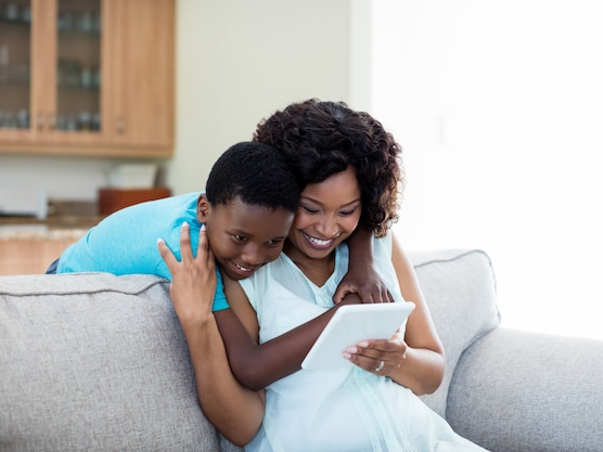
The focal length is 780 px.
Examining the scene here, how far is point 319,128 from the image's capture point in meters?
1.35

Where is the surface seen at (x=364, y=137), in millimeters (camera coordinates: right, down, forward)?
(113, -158, 1383)

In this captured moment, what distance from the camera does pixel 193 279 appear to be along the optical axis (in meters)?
1.27

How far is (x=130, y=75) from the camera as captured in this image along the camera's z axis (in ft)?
13.9

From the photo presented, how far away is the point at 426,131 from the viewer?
3.12m

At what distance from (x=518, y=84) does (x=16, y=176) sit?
2.69 m

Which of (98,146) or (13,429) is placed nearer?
(13,429)

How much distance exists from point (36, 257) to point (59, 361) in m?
2.41

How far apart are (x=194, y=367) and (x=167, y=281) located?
0.72 feet

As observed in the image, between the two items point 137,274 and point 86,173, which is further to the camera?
point 86,173

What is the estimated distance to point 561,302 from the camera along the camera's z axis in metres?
3.44

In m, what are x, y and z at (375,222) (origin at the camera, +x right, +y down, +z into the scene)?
(0.14, -0.01, 1.49)

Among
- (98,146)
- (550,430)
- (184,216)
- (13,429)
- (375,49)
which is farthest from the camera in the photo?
(98,146)

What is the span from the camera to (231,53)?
146 inches

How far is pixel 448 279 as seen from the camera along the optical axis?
1.97 metres

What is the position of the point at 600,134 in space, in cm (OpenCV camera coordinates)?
(131, -40, 340)

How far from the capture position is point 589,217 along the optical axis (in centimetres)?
342

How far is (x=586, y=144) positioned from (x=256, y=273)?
2426 millimetres

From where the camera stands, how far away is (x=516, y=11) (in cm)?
332

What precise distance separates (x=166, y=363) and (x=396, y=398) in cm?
42

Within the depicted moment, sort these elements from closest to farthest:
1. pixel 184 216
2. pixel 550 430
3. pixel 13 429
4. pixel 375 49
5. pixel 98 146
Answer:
pixel 13 429 < pixel 184 216 < pixel 550 430 < pixel 375 49 < pixel 98 146

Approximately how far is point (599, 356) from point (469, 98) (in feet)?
5.46

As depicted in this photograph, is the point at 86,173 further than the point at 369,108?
Yes
